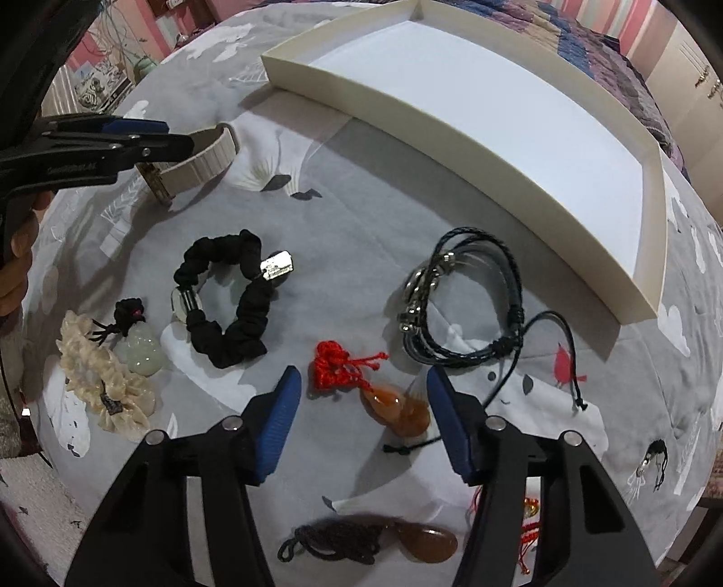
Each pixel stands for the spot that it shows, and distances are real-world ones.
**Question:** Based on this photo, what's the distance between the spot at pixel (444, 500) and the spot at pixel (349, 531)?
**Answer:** approx 5.0 cm

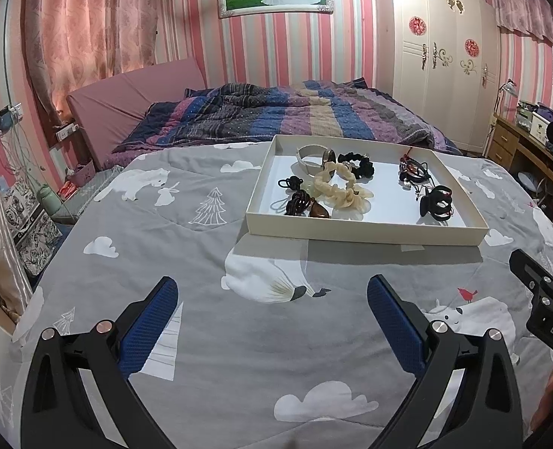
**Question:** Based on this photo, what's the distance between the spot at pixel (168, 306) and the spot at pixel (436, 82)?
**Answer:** approx 281.2 cm

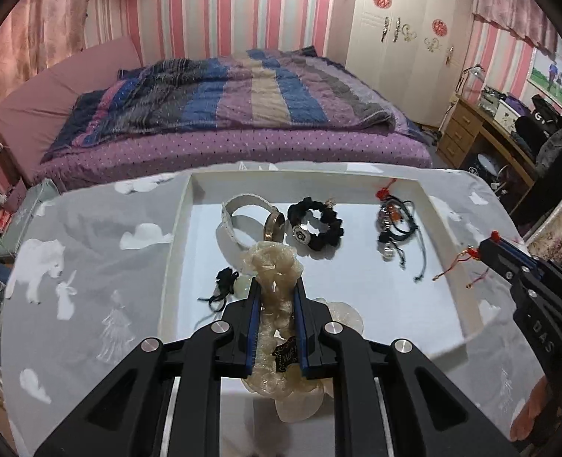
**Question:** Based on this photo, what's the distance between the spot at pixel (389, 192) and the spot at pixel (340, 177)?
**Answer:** approx 8.4 cm

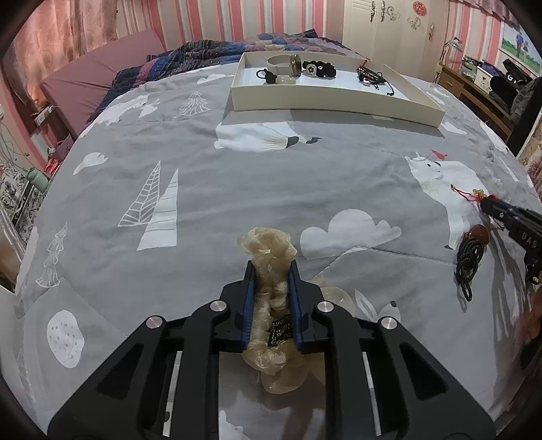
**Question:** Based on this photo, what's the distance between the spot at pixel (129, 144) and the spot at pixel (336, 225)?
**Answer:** approx 26.0 cm

